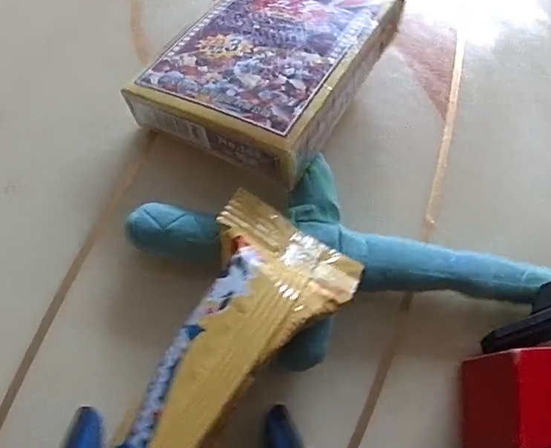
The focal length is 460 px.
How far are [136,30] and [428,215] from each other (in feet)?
0.439

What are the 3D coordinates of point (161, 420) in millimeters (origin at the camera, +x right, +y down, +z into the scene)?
(-24, 42, 89)

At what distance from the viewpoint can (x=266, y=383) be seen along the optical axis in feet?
0.418

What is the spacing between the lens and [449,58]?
0.200 metres

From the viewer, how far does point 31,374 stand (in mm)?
114

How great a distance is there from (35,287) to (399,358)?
0.384 ft

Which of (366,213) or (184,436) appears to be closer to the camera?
(184,436)

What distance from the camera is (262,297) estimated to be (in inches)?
3.99

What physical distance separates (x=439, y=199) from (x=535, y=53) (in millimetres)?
146

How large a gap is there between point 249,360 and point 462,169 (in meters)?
0.124

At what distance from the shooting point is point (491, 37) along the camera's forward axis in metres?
0.218

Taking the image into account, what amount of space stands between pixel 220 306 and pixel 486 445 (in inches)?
3.71

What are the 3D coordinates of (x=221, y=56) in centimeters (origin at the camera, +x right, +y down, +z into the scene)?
(-1.5, -5.4, 13.8)

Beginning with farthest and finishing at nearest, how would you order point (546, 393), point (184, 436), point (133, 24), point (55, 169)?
point (133, 24) → point (55, 169) → point (546, 393) → point (184, 436)

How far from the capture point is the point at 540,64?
22.2 centimetres

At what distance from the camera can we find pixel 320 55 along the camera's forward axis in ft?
0.448

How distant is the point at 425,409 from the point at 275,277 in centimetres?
7.4

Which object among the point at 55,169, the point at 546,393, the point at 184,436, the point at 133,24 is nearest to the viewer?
the point at 184,436

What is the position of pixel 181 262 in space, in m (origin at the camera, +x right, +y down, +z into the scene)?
(-0.028, 0.012, 0.136)

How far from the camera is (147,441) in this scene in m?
0.087

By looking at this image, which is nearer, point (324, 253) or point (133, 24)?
point (324, 253)

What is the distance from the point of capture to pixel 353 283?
4.54 inches

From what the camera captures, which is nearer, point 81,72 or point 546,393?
point 546,393
